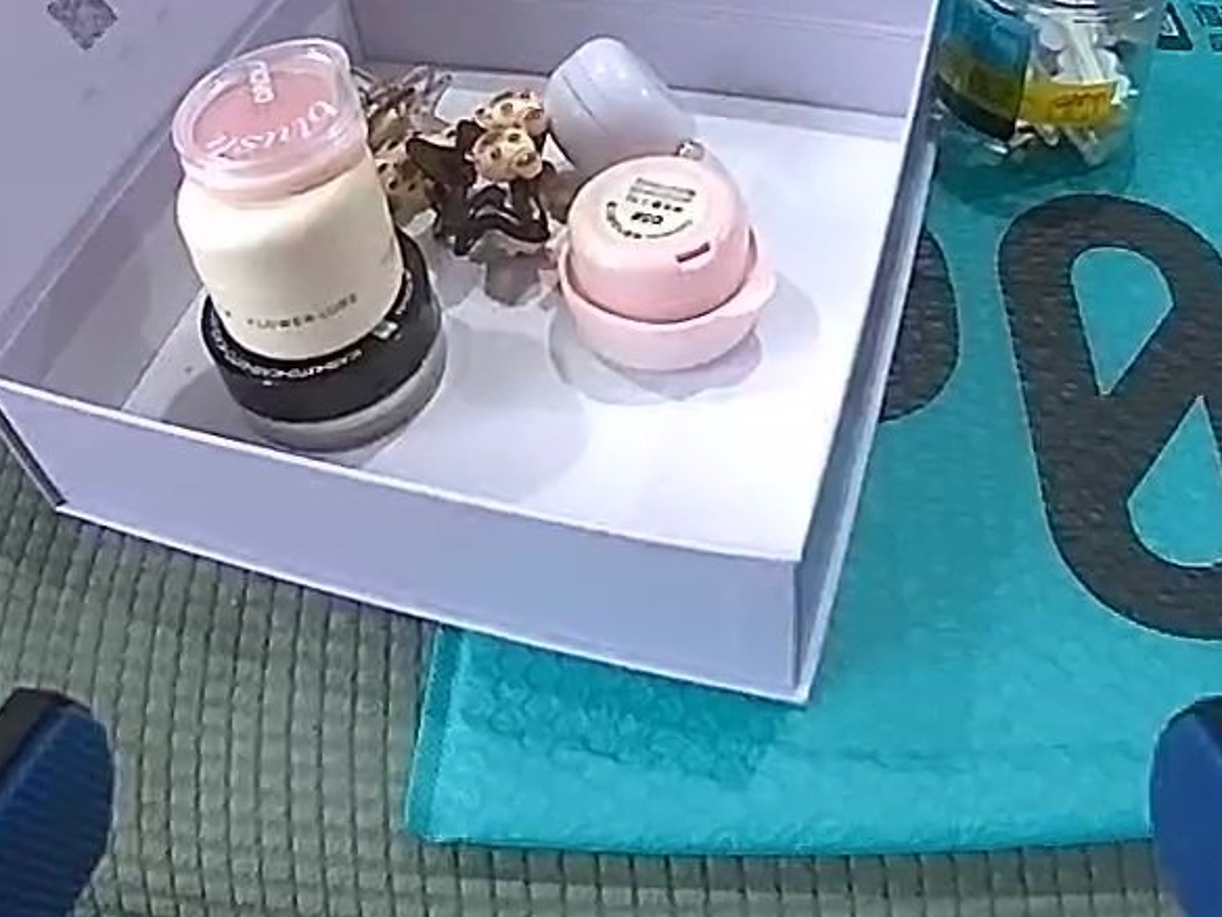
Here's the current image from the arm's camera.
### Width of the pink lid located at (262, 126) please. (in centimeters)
4.8 cm.

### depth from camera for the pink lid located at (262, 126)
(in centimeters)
30.5 cm.

